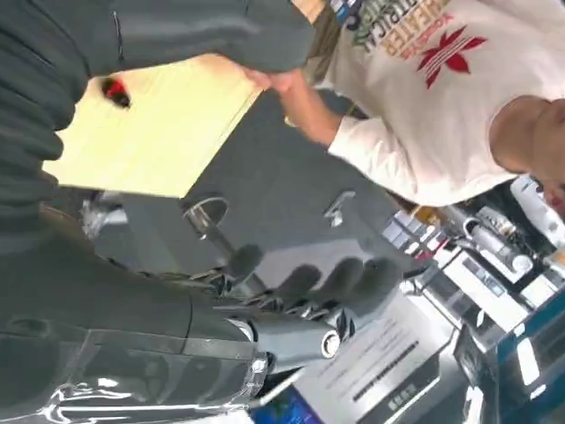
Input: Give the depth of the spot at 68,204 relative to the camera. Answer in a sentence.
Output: In this image, the depth of the spot at 68,204 is roughly 1.50 metres.
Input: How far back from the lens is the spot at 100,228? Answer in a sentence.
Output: Measured from the camera, the spot at 100,228 is 1.59 metres away.
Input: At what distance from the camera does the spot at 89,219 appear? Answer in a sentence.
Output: The camera is separated from the spot at 89,219 by 1.55 metres.
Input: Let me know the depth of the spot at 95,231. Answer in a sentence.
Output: The distance between the lens and the spot at 95,231 is 1.59 metres.
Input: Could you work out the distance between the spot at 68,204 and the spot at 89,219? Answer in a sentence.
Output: The actual distance between the spot at 68,204 and the spot at 89,219 is close to 0.09 metres.
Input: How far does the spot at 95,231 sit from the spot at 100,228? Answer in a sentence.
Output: The spot at 95,231 lies at a distance from the spot at 100,228 of about 0.03 metres.
